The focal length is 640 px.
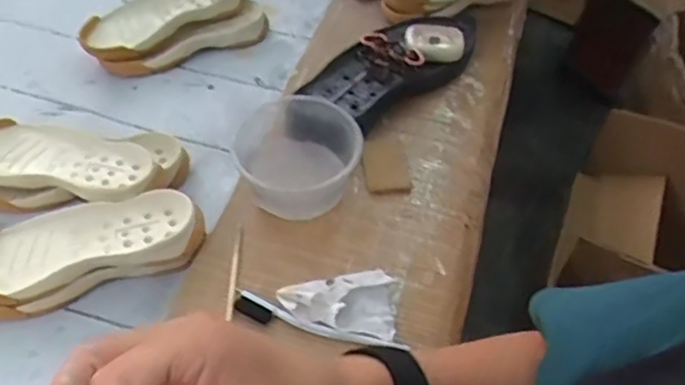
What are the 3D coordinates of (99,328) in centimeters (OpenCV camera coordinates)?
(-24.6, 13.7, 64.9)

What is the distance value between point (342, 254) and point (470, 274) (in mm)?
138

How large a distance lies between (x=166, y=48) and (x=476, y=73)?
1.468ft

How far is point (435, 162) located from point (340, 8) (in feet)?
1.07

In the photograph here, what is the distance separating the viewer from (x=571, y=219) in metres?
1.12

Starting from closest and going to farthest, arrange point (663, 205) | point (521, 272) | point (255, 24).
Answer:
point (255, 24)
point (663, 205)
point (521, 272)

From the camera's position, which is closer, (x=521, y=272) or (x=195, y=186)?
(x=195, y=186)

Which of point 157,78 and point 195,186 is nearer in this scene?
point 195,186

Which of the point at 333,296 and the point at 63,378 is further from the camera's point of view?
the point at 333,296

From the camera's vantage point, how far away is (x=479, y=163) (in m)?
0.79

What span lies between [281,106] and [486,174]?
265 millimetres

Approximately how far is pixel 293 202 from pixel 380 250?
0.352ft

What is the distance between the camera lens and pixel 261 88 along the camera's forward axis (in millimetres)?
891

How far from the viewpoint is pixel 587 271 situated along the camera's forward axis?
91.4 centimetres

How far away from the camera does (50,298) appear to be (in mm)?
642

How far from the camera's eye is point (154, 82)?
88.7cm

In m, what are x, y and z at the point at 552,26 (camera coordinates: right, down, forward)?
(0.684, -0.539, 2.085)

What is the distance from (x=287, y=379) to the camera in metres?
0.25

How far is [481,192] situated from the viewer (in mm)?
759

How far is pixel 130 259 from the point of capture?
0.64 metres

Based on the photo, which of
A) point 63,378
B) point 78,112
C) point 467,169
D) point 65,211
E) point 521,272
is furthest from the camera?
point 521,272

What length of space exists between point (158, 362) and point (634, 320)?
20.3cm

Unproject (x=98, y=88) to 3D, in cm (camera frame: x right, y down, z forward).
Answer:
(-32.8, -14.0, 85.9)
